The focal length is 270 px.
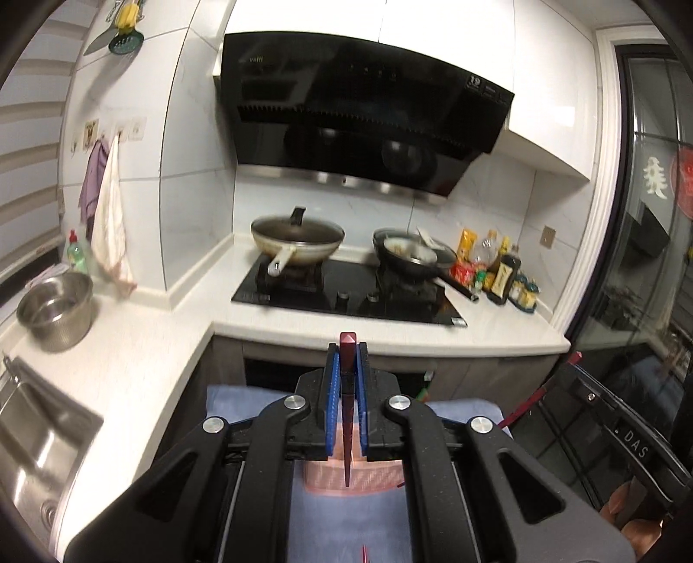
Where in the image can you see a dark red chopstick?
(347, 451)

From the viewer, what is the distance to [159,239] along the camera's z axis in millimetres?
538

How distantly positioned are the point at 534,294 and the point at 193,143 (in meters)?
1.417

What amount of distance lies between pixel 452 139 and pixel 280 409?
0.880 meters

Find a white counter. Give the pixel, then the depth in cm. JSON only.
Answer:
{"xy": [390, 334], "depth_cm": 73.0}

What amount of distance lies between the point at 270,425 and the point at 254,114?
0.940 meters

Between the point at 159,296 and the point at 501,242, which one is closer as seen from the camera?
the point at 159,296

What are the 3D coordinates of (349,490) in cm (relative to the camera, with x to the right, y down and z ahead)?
(0.3, 35.1, 34.8)

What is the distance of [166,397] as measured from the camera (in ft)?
1.265

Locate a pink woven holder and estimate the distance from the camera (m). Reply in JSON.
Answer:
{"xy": [325, 477], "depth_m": 0.313}

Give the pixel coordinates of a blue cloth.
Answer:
(338,524)

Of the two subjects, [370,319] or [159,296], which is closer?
[159,296]

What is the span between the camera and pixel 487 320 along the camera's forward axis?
35.13 inches

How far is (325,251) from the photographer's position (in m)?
0.825

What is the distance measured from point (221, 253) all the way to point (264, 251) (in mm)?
300

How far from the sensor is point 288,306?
760mm

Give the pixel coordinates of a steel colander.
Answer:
(56,310)

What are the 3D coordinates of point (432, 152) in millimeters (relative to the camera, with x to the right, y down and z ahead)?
(314, -475, 867)

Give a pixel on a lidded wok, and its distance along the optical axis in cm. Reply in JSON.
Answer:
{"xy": [297, 243], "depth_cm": 77.3}

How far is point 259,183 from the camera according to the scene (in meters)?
1.044

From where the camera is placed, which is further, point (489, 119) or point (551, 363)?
point (551, 363)

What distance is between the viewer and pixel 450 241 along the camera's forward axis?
1212 mm

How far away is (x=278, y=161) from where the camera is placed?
93.4 centimetres
